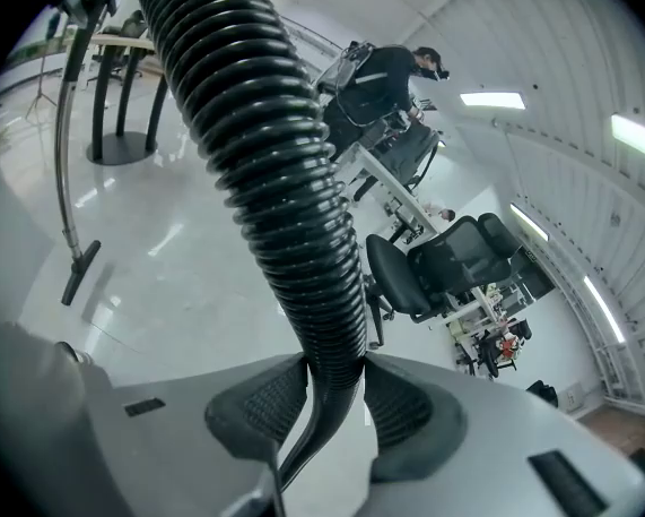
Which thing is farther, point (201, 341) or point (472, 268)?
point (472, 268)

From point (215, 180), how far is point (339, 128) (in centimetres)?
93.0

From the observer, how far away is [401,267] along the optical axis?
0.991 m

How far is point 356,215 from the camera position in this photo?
2.449 m

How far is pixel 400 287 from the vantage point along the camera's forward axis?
0.801 m

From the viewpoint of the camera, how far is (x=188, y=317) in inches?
22.38

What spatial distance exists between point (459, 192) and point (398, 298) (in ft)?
13.502

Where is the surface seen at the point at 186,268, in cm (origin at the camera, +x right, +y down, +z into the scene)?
(-61.6, 3.6, 67.7)

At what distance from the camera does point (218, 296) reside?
69.7 centimetres

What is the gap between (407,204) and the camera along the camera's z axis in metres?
0.988

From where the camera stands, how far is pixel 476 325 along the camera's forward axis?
207.5 cm

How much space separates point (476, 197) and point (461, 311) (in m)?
2.956

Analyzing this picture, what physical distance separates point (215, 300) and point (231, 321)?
4.65 inches

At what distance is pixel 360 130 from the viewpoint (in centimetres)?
96.3

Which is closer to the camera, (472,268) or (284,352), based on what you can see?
(284,352)

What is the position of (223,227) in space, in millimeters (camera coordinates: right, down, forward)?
(-579, -183, 936)

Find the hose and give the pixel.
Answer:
(271, 171)

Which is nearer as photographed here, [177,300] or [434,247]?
[177,300]
